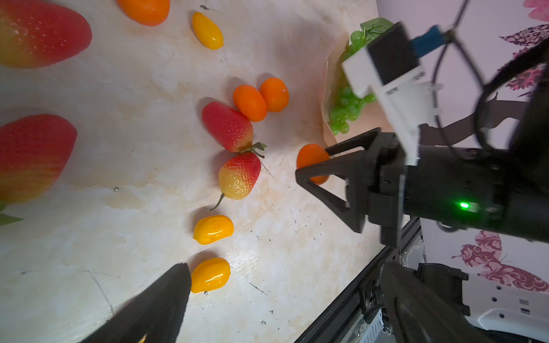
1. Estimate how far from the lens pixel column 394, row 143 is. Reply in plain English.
The camera is separated from pixel column 394, row 143 by 6.7 in.
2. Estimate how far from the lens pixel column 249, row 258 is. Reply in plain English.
The camera is separated from pixel column 249, row 258 by 9.8 in.
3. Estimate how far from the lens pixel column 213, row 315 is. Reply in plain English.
The camera is separated from pixel column 213, row 315 by 8.5 in.
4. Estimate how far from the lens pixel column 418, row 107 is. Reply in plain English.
The camera is separated from pixel column 418, row 107 by 5.6 in.
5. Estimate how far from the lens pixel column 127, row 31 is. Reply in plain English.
The camera is separated from pixel column 127, row 31 by 7.1 in.
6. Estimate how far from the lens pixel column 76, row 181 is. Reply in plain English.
The camera is separated from pixel column 76, row 181 by 6.2 in.
